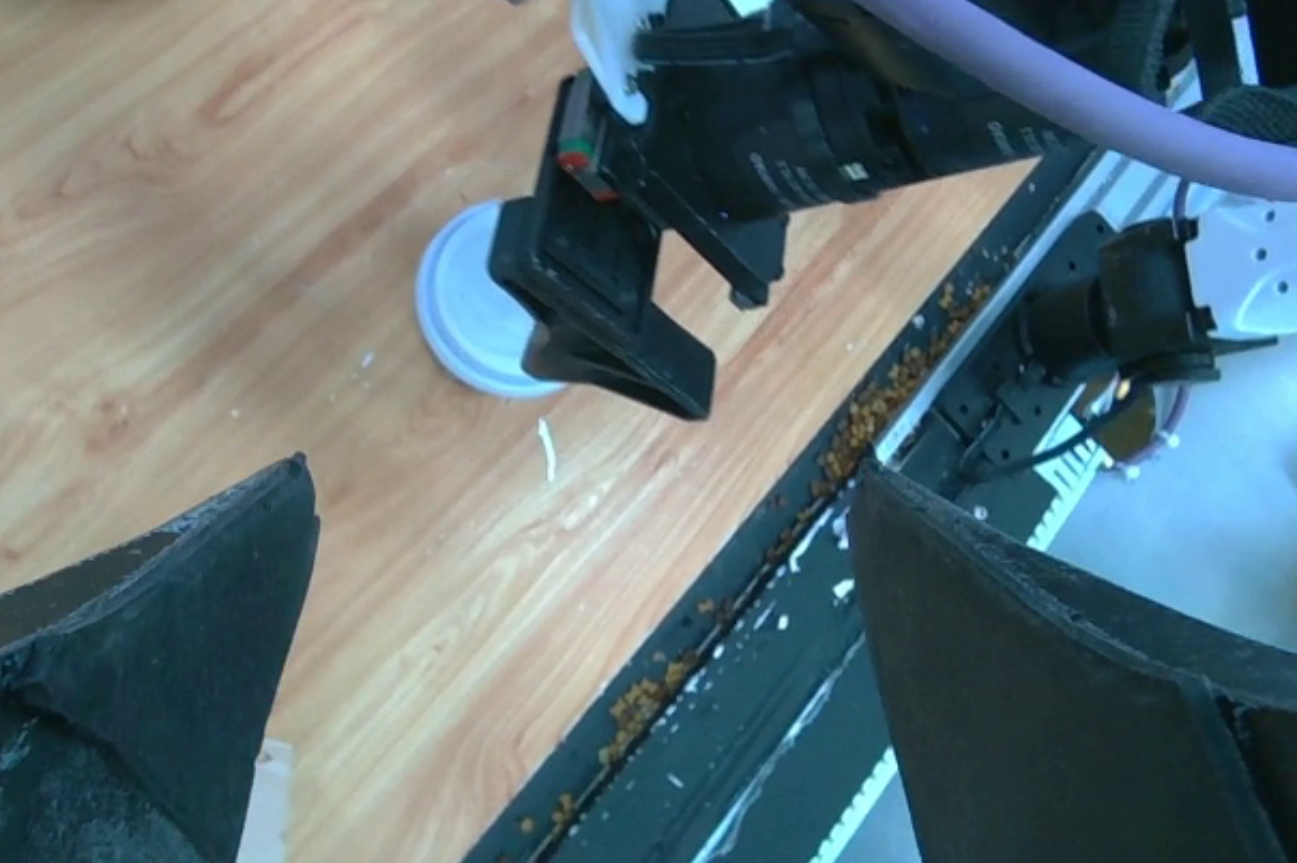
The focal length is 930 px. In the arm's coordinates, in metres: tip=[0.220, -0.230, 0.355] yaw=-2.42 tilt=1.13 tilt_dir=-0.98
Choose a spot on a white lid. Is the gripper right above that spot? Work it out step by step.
White lid: at (475, 320)
Where the gripper would land: (401, 541)
Gap right in the picture ≈ 0.018 m
Gap up in the picture ≈ 0.090 m
Picture right, in the arm's axes = (cos(yaw), sin(yaw)) = (cos(-2.42), sin(-2.42)) = (-0.751, -0.661)
Picture up, in the arm's axes = (-sin(yaw), cos(yaw)) = (0.661, -0.751)
Move = gap right × picture right + gap up × picture up = 0.018 × (-0.751, -0.661) + 0.090 × (0.661, -0.751) = (0.046, -0.079) m
Goal = tip + move = (0.220, -0.230) + (0.046, -0.079) = (0.266, -0.309) m
Length of the move = √(0.046² + (-0.079)²) = 0.091 m
Lined up (within 0.02 m)? 0.091 ≥ 0.02, so no
